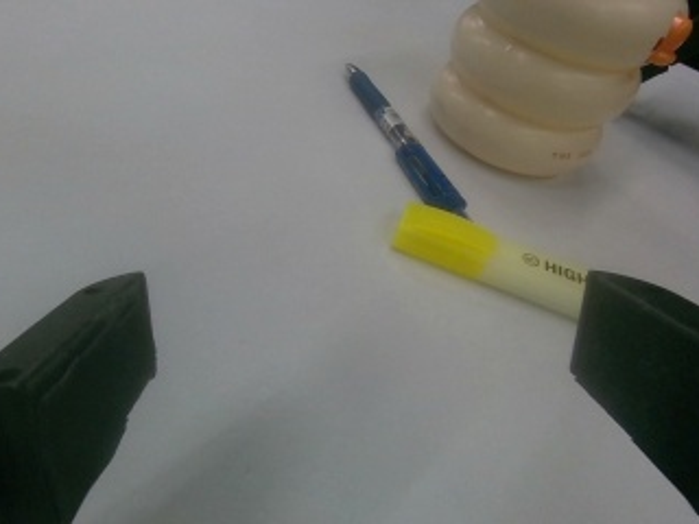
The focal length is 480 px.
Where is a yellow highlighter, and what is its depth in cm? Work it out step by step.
Position in the image: (440, 239)
Edges: (484, 282), (500, 239)
Size in the image = √((500 − 484)² + (282 − 239)²) = 46 px
Real size ≈ 2.0 cm
Distance = focal length × real size / size in the image = 480 × 2.0 / 46 = 20.9 cm
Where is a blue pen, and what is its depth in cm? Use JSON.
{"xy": [440, 195], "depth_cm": 23.0}
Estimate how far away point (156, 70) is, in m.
0.27
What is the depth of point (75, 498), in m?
0.07
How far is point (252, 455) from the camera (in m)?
0.14
